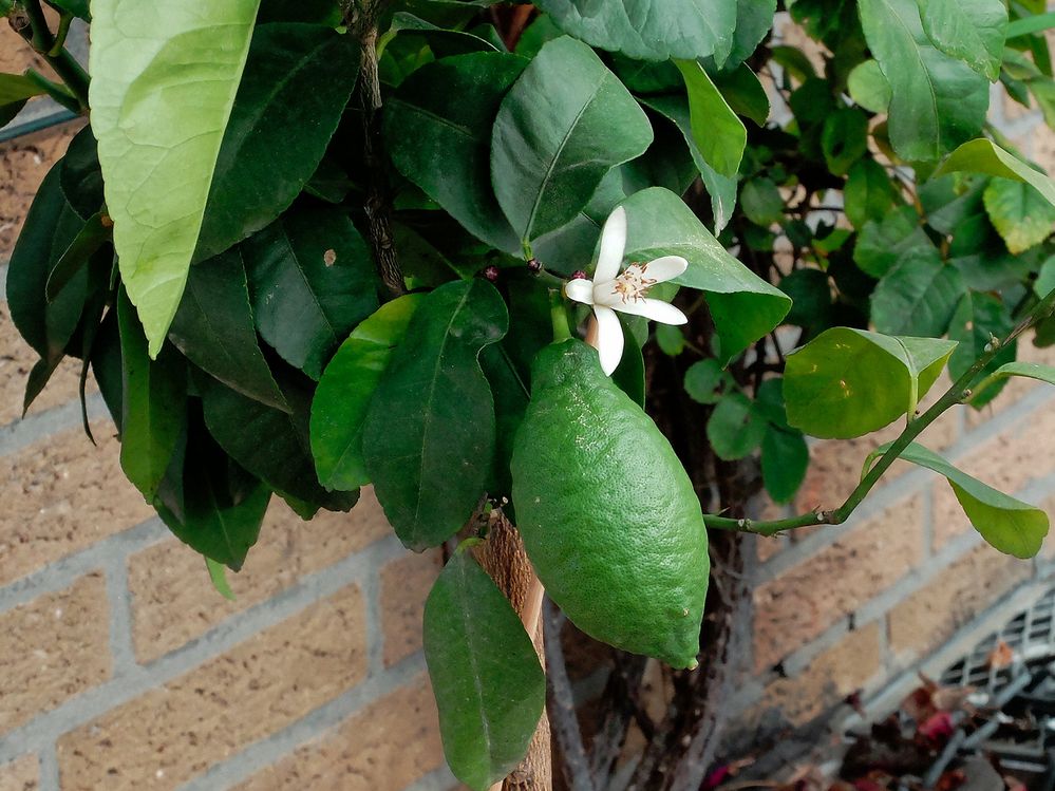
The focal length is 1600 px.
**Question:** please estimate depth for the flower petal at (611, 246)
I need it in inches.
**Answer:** Around 17.2in.

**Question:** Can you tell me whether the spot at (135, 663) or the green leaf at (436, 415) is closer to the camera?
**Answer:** The green leaf at (436, 415).

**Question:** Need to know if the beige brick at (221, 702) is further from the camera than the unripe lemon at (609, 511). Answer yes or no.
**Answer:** Yes.

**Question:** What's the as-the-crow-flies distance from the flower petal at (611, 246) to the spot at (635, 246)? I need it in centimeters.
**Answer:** Around 1.1cm.

